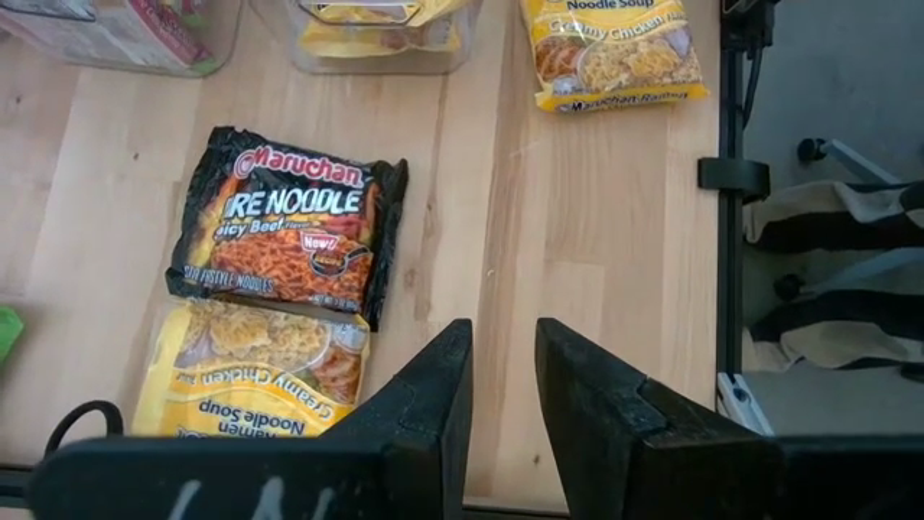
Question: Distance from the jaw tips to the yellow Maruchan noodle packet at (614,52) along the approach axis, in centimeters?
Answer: 28.5 cm

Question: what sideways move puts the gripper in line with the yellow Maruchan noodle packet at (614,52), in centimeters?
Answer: right by 10.0 cm

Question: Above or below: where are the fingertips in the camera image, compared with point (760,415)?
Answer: above

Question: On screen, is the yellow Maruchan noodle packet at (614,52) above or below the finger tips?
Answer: above

